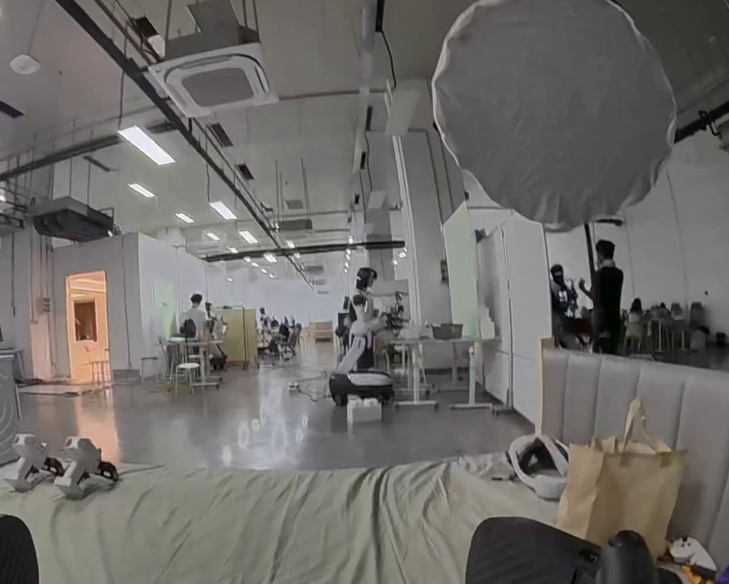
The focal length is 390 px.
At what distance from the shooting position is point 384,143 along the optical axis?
724.7cm

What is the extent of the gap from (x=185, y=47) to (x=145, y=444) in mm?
3576

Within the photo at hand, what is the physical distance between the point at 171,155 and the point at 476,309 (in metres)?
4.359

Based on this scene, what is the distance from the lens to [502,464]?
113.1 cm

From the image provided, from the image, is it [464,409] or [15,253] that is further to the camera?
[15,253]

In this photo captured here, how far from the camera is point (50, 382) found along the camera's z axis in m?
5.366

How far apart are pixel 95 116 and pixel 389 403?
6.645m

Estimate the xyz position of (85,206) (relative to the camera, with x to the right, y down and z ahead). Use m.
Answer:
(-4.870, -1.719, 5.649)

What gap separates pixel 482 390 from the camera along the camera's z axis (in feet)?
14.844

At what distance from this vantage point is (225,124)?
689.4 centimetres

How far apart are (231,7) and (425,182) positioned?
3965 millimetres

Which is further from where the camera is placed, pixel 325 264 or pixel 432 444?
pixel 325 264

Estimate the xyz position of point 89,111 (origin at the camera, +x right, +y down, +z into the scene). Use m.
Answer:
(-4.418, -3.341, 5.113)

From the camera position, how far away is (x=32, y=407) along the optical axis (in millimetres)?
3746

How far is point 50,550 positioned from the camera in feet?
1.639

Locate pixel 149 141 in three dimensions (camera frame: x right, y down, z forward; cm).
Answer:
(-254.4, -198.6, 416.2)

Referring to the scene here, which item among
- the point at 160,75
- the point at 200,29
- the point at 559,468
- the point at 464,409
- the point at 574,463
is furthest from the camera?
the point at 200,29

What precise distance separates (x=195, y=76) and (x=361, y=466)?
350.0 cm

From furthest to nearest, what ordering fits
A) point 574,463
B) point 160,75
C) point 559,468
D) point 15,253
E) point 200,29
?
point 15,253, point 200,29, point 160,75, point 559,468, point 574,463

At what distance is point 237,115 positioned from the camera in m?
6.726

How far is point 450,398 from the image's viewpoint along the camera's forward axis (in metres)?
4.400

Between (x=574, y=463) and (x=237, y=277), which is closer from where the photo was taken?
(x=574, y=463)

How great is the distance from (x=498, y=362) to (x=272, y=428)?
241.8 centimetres
